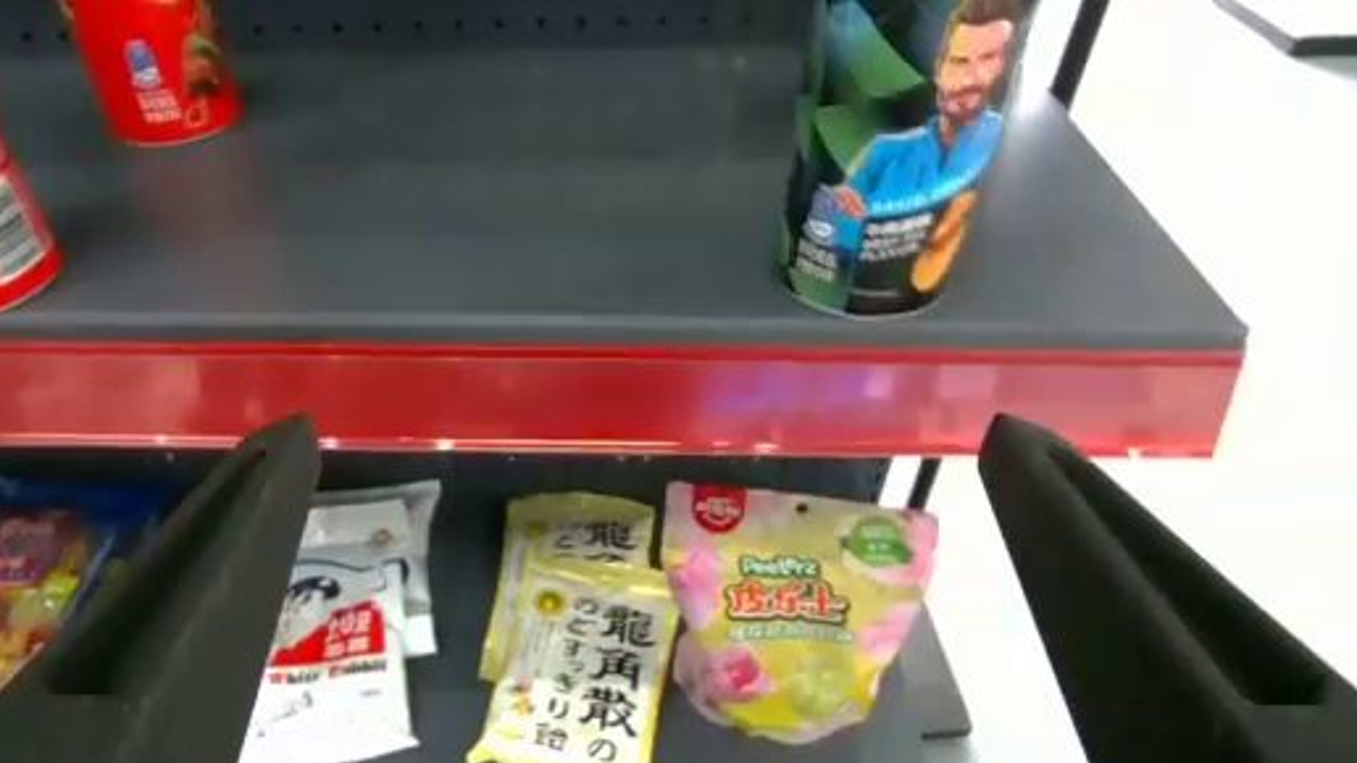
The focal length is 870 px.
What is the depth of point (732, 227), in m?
0.364
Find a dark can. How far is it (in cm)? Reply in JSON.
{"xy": [911, 56], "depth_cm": 25.3}
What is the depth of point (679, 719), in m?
0.669
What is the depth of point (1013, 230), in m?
0.354
